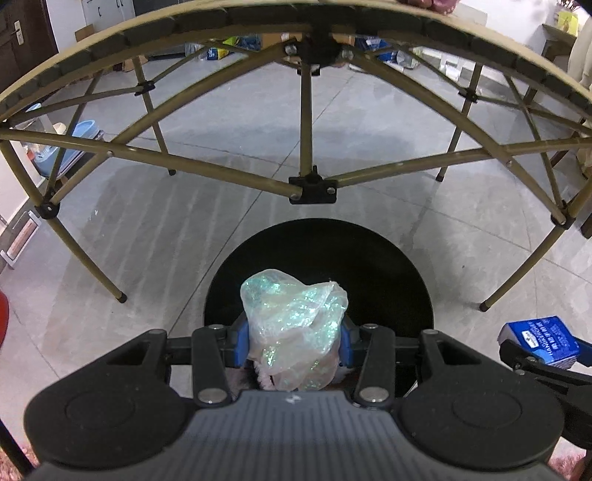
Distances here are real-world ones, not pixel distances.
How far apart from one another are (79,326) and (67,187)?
1.356 feet

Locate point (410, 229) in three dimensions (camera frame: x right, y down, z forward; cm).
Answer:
(29.0, -4.5, 65.6)

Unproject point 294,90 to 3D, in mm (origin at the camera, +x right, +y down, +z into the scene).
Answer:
(-4, -728, 1134)

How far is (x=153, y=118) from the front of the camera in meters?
0.211

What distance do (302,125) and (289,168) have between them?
484 millimetres

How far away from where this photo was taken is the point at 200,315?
0.531 m

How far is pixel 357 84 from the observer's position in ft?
3.921

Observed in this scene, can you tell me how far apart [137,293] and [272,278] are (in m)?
0.547

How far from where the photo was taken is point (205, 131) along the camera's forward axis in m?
0.927

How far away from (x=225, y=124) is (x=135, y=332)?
31.16 inches

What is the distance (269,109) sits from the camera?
1.016 m

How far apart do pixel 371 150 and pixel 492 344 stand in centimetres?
67.8

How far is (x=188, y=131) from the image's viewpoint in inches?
36.84

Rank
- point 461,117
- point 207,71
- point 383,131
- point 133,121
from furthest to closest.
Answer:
1. point 207,71
2. point 133,121
3. point 383,131
4. point 461,117

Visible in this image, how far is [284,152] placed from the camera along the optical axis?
83.1 cm

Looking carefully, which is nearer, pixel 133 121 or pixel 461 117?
pixel 461 117

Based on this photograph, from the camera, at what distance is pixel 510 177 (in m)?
0.809

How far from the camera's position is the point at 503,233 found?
2.137ft

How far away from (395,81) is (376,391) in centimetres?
20.1

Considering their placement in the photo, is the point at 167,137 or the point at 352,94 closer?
the point at 167,137

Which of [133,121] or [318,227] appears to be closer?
[318,227]

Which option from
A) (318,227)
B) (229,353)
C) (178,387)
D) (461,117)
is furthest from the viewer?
(178,387)

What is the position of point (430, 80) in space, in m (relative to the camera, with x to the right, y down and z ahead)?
(0.853, -1.052, 1.352)
